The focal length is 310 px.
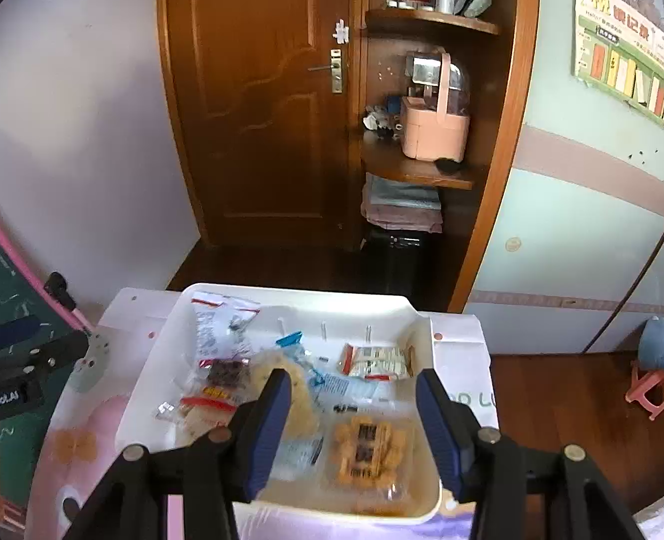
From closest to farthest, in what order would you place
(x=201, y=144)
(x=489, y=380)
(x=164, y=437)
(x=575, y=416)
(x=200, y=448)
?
(x=200, y=448) → (x=164, y=437) → (x=489, y=380) → (x=575, y=416) → (x=201, y=144)

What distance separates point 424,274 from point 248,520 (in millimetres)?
1062

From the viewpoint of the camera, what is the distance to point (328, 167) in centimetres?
134.7

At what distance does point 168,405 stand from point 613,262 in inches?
48.97

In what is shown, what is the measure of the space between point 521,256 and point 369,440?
30.24 inches

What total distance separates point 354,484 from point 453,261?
785 millimetres

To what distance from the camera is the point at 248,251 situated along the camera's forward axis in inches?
65.58

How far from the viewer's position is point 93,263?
0.88 metres

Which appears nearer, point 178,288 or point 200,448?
point 200,448

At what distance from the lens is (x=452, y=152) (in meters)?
0.76

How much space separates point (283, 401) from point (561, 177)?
0.82m

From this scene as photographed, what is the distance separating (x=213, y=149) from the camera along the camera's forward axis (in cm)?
134.5

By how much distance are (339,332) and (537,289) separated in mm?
806

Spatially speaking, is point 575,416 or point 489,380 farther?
point 575,416

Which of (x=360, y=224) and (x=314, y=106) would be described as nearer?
(x=314, y=106)

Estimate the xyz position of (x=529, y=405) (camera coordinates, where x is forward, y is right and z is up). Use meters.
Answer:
(0.929, 0.776, -0.520)

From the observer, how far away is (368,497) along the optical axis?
0.22m

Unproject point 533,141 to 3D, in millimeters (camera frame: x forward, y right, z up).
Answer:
(553, 458, 312)

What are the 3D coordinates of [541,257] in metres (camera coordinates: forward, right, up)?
(0.760, 0.623, 0.051)

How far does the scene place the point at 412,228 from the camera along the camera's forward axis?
1.03m

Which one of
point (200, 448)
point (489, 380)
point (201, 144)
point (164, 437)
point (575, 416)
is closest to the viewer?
point (200, 448)

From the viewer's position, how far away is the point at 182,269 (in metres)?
1.49

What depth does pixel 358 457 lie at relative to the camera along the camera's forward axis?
23.7cm
